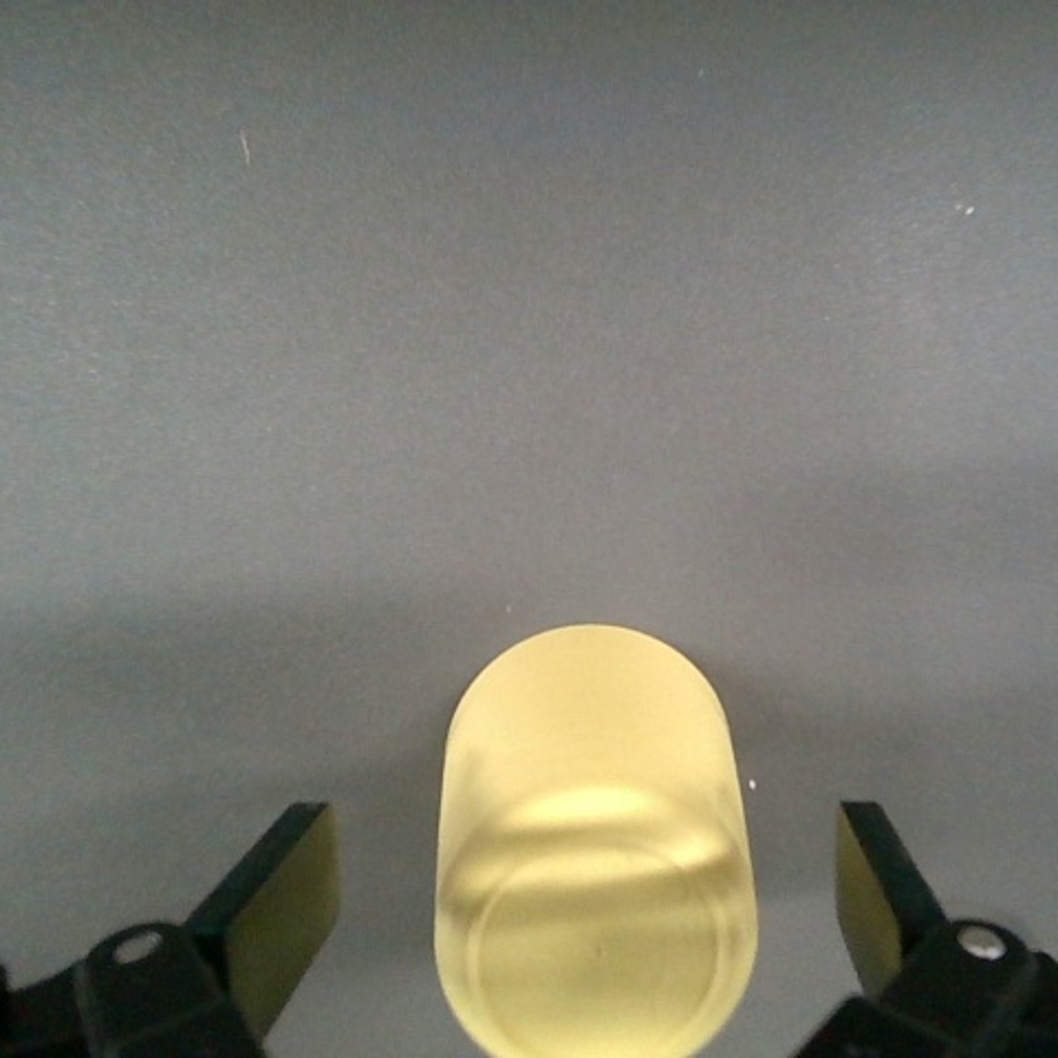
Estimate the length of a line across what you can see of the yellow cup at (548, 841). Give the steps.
Real span ≈ 5.7 cm
Edges: (439, 841), (746, 841)
Span in pixels = 746 - 439 = 307 px
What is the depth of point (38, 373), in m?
0.20
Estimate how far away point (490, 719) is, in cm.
18.8
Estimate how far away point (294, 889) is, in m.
0.13
